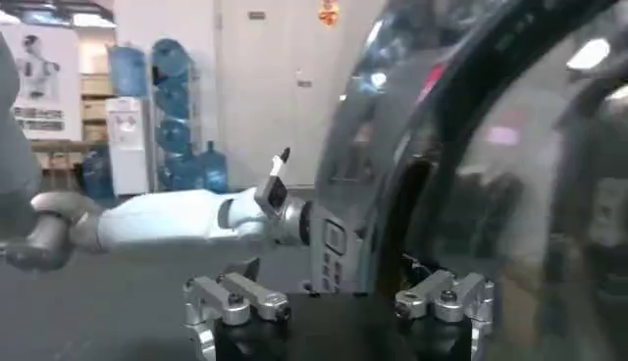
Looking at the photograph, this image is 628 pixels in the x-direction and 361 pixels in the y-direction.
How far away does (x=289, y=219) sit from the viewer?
1.622 ft

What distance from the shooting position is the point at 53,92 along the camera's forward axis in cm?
185.2

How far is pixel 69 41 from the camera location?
72.78 inches

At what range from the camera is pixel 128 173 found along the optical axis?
2.00 m

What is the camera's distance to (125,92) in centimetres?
198.2
